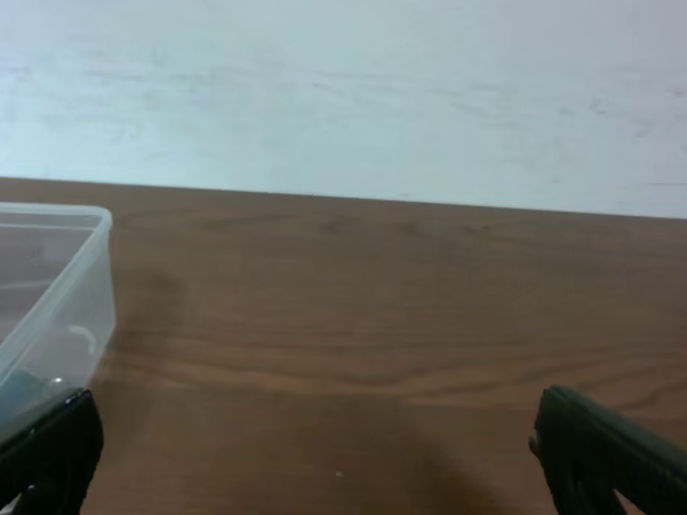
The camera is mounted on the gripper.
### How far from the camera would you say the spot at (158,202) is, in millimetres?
Around 565 millimetres.

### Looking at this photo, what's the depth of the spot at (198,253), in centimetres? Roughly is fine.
Around 47 centimetres.

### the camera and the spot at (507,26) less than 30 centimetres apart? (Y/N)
N.

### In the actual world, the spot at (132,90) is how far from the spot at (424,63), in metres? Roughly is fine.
Around 0.34 metres.

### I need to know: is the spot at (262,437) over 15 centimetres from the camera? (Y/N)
Y.

